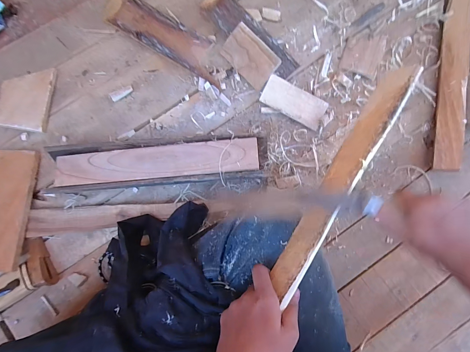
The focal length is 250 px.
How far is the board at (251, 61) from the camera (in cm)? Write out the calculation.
Endpoints: (228, 36), (270, 76)
Real size ≈ 12.3 cm
Size in pixels = √((270 - 228)² + (76 - 36)²) = 58 px
Depth = focal length × real size / size in pixels = 250 × 12.3 / 58 = 53.0 cm
